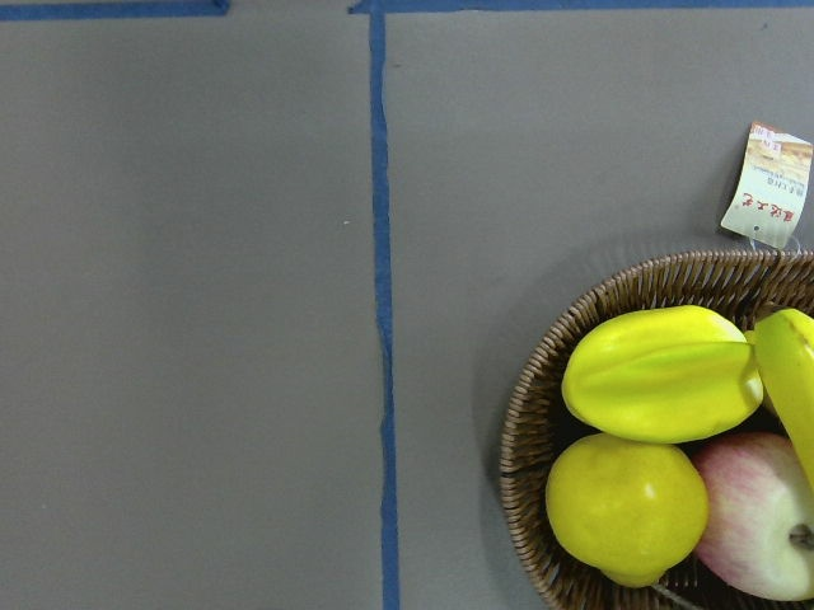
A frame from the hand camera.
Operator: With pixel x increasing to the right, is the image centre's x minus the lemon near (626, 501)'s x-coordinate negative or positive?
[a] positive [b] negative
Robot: b
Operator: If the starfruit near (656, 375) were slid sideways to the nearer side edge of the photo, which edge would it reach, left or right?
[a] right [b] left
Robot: a
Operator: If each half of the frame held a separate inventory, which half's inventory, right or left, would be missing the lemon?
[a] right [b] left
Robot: b
